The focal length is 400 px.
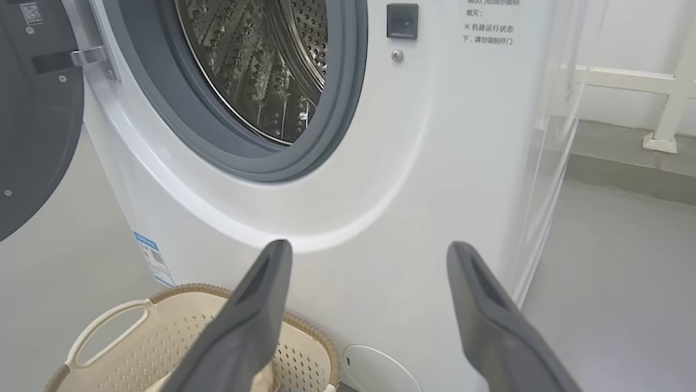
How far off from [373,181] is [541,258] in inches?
21.46

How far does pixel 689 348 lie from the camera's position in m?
0.550

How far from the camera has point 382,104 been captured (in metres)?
0.313

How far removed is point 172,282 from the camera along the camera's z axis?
0.679 m

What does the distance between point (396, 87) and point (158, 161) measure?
14.81 inches

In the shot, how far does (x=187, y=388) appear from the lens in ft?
0.211

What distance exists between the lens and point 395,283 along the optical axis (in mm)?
368

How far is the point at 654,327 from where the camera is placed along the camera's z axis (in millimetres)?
590

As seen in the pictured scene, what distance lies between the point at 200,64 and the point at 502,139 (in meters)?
0.431

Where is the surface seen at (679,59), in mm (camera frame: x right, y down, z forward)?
(801, -332, 931)

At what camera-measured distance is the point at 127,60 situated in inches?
18.62

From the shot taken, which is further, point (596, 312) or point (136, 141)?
point (596, 312)

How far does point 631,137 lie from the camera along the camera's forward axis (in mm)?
1014

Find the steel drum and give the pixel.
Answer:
(254, 21)

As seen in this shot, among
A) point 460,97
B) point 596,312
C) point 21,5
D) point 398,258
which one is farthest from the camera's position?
point 596,312

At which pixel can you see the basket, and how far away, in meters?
(109, 381), 0.472 meters

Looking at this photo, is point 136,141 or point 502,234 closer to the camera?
point 502,234

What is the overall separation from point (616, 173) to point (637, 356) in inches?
20.65

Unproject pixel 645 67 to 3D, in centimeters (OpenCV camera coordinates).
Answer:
(74.9, -32.4, 98.0)
